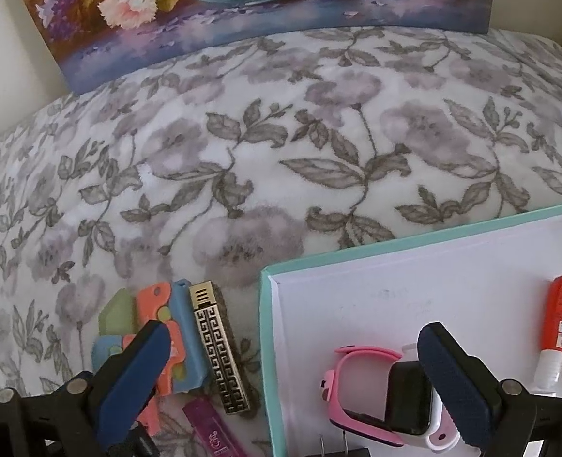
[INFO] larger camera distance the spot at (298, 171) or the magenta lead case at (227, 451): The spot at (298, 171)
[INFO] the spot at (458, 185) or the spot at (264, 312) farther away: The spot at (458, 185)
[INFO] the teal-rimmed tray at (446, 235) camera depth: 6.0 inches
[INFO] the spot at (134, 166) distance to camera: 9.9 inches
[INFO] nearer the camera, the spot at (200, 298) or the spot at (304, 16): The spot at (200, 298)
